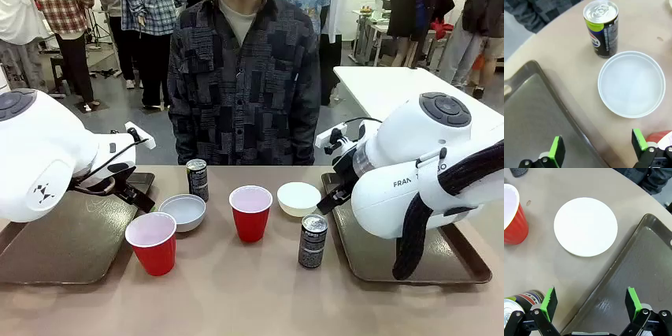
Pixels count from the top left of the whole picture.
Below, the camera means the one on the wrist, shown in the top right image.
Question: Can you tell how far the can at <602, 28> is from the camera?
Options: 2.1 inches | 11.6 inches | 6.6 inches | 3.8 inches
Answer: 6.6 inches

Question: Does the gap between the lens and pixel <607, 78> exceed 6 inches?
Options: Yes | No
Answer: Yes

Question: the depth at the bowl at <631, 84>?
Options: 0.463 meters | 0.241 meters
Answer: 0.241 meters

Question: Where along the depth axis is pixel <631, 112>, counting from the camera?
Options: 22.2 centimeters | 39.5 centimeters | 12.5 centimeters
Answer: 22.2 centimeters

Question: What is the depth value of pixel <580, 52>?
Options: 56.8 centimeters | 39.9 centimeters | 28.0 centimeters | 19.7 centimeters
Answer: 28.0 centimeters

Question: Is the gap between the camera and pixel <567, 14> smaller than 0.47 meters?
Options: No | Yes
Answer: Yes

